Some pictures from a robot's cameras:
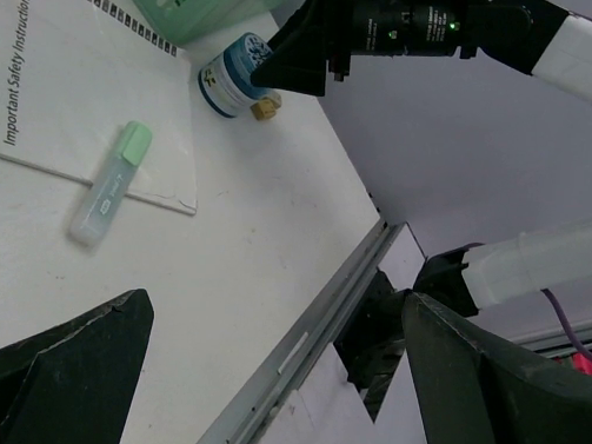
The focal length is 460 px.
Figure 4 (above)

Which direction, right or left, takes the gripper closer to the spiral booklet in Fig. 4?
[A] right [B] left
B
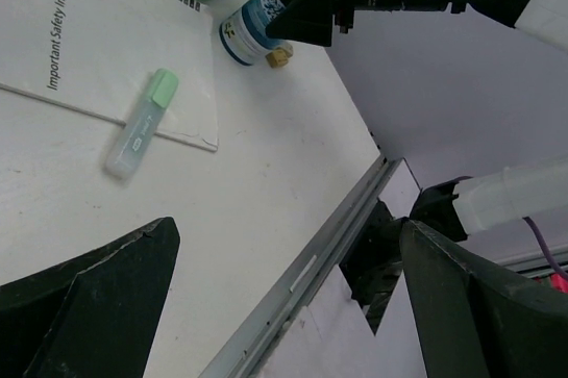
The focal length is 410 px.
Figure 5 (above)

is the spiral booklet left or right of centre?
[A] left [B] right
A
